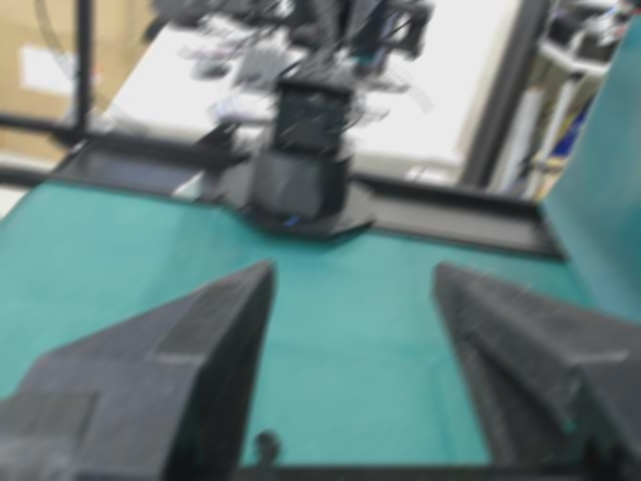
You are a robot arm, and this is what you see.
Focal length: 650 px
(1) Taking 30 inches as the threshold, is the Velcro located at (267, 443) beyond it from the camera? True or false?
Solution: False.
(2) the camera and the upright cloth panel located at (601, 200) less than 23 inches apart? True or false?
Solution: False.
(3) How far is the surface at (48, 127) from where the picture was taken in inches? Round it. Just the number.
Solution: 34
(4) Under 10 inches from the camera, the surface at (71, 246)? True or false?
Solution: False.
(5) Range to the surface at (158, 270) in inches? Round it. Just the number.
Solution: 26
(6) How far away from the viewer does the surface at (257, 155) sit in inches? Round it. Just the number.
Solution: 29
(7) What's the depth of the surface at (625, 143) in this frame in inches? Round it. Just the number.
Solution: 28
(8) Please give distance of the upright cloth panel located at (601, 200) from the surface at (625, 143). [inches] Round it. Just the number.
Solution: 3
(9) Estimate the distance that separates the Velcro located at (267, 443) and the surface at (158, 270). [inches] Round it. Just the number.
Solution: 10
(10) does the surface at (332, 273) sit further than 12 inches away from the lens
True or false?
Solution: True.
